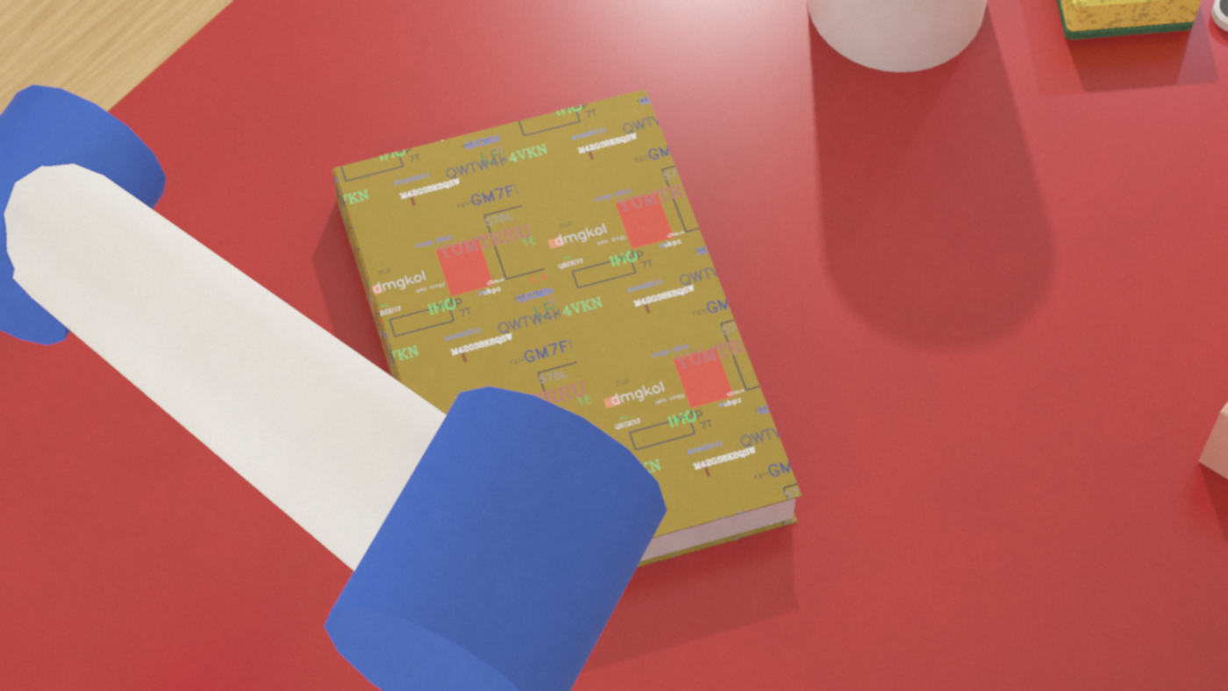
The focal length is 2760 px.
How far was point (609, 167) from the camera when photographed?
1219 millimetres

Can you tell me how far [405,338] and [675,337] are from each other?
11.5cm

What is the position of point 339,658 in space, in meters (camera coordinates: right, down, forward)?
(-0.113, 0.129, 1.133)

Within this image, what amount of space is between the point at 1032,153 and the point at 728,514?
0.244 m

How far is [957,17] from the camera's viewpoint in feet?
4.105

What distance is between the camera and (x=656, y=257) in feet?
3.927

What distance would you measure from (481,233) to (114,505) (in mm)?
196

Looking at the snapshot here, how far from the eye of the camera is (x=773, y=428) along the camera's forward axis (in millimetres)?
1157

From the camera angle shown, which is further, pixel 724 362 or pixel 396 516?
pixel 724 362

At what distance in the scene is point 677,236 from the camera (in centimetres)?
120.2

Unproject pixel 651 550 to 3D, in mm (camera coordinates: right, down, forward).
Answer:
(16, 85, 1148)

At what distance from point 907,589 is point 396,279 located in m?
0.256

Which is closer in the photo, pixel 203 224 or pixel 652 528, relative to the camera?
pixel 652 528

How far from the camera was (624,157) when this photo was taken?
4.008 feet

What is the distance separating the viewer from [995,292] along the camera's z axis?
4.006 ft

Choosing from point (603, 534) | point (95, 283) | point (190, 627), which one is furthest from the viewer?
point (190, 627)

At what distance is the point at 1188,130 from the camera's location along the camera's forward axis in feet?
4.148
